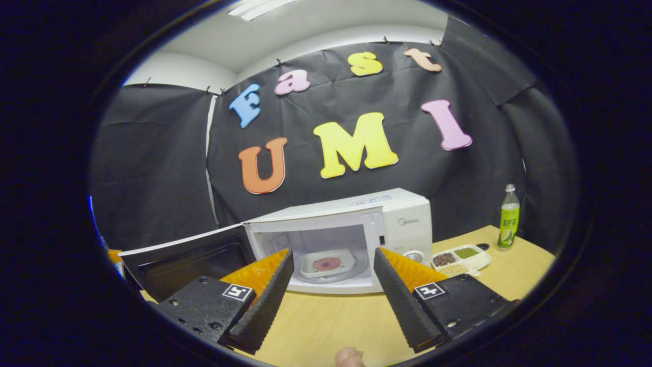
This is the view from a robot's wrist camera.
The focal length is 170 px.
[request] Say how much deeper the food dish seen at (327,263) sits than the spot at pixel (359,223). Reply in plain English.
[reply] Estimated 16.2 cm.
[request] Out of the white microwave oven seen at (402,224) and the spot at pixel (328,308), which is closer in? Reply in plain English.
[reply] Going with the white microwave oven seen at (402,224).
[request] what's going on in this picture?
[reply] a two-jawed gripper is held in front of an open white microwave with a dish inside, on a wooden table with colorful letters on a black curtain behind it.
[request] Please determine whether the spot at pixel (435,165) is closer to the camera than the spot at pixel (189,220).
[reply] yes
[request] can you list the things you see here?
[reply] there's an open microwave with a dish in it, a divided white tray, a bottle with a green label, colorful letters on a black curtain, a wooden table, two gripper jaws and what looks like a bit of a hand.
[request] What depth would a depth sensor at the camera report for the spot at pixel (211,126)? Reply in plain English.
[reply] It's 94.8 cm away.
